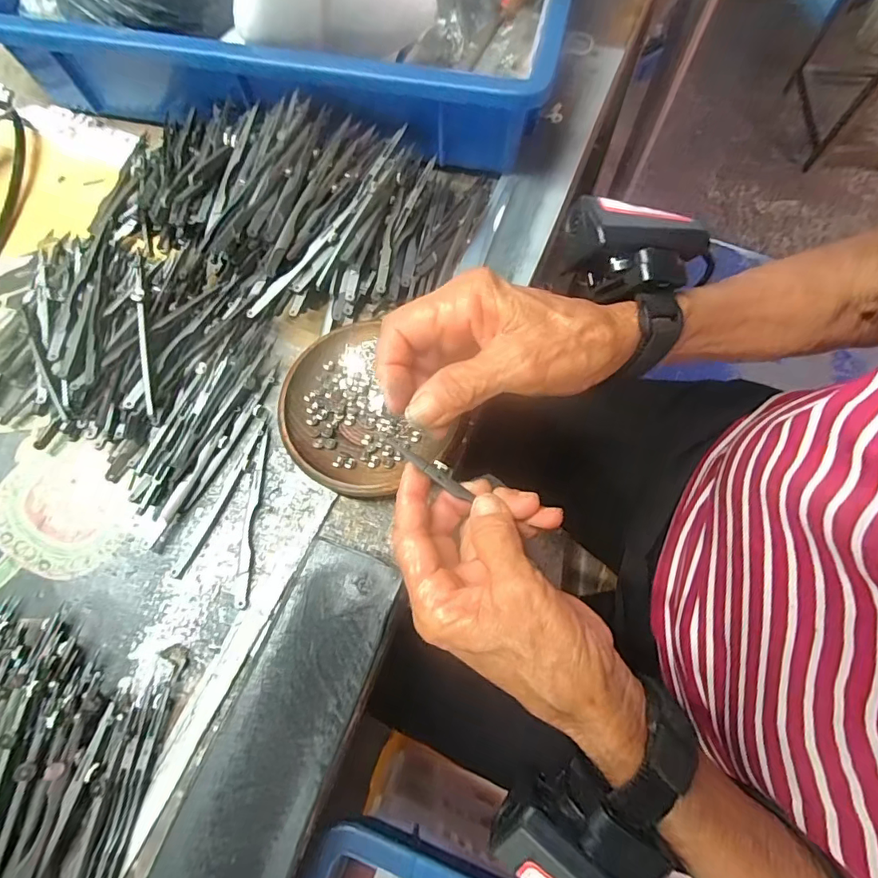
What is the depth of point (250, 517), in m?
0.292
